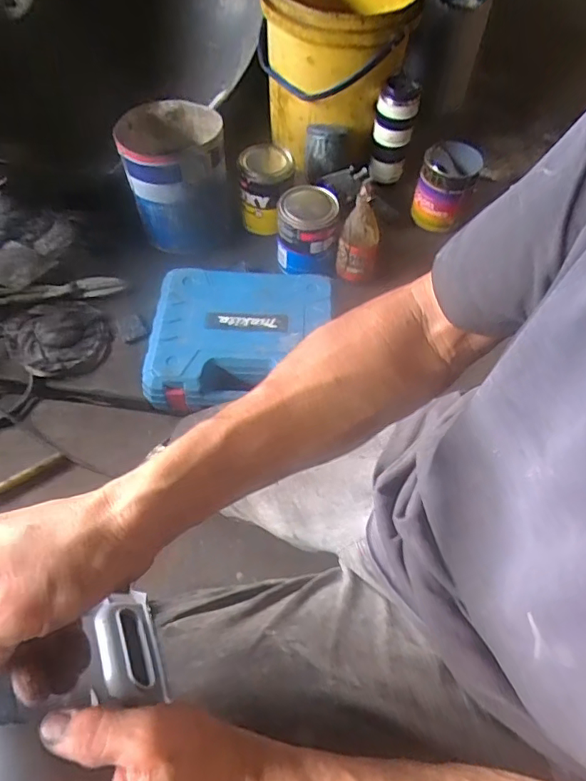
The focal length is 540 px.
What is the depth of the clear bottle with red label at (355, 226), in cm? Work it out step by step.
Endpoints: (368, 182), (352, 282)
Physical span ≈ 16.8 cm
Span in pixels = sqrt((368 - 352)^2 + (282 - 182)^2) = 101 px
Depth = focal length * physical span / span in pixels = 540 * 16.8 / 101 = 89.8 cm
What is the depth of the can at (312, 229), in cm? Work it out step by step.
Endpoints: (308, 185), (308, 274)
Physical span ≈ 15.5 cm
Span in pixels = 274 - 185 = 89 px
Depth = focal length * physical span / span in pixels = 540 * 15.5 / 89 = 94.0 cm
